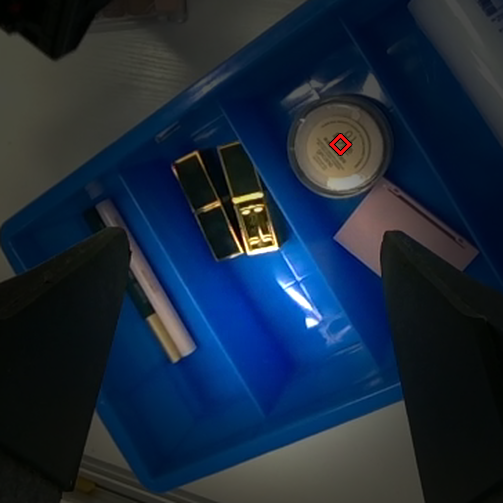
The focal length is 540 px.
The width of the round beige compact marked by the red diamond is six centimetres.
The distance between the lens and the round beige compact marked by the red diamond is thirty-two centimetres.
